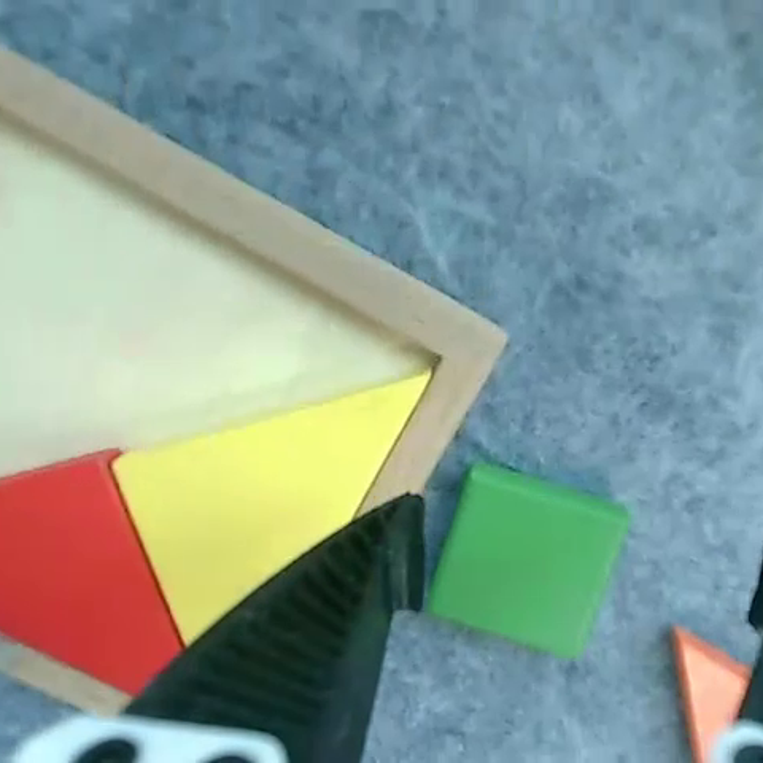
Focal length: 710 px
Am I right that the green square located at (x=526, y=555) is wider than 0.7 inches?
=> yes
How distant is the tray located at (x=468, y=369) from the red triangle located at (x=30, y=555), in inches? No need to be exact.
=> around 4 inches
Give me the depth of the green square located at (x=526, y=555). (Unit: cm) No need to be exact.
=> around 15 centimeters
